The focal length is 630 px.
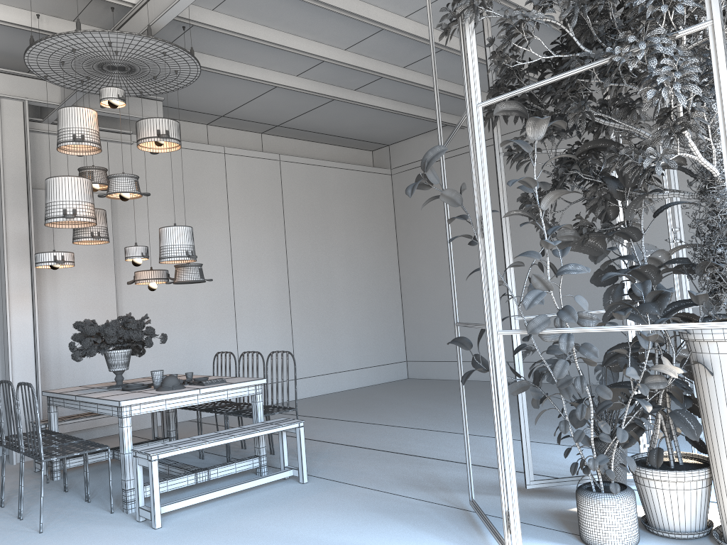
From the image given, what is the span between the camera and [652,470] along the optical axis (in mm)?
3228

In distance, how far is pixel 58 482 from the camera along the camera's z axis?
5.54 meters

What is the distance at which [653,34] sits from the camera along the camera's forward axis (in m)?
2.40

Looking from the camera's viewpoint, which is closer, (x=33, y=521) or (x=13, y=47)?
(x=33, y=521)

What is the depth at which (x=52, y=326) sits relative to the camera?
7.30 metres

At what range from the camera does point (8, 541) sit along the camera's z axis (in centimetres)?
403

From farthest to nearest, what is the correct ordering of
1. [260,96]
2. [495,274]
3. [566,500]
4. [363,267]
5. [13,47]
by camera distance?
[363,267] → [260,96] → [13,47] → [566,500] → [495,274]

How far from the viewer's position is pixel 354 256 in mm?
10870

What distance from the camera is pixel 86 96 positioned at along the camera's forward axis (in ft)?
24.2

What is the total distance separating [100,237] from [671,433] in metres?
4.82

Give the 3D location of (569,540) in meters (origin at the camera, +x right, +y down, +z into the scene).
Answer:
(1.09, 1.41, 3.32)

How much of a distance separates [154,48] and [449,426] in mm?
4647

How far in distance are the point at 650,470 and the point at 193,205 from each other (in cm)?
711

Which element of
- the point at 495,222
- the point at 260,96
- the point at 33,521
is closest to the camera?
the point at 33,521

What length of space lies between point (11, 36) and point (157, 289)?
341 centimetres

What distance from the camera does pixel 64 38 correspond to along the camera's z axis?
508 centimetres

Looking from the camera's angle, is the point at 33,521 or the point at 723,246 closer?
the point at 723,246

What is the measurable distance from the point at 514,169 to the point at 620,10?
126 inches

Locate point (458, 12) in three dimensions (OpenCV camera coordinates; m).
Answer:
(0.46, -1.25, 3.03)

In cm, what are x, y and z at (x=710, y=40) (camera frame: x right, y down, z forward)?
(129, -86, 233)

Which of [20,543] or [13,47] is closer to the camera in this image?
[20,543]

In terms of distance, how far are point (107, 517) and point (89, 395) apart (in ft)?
3.37

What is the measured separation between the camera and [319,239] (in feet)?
34.0
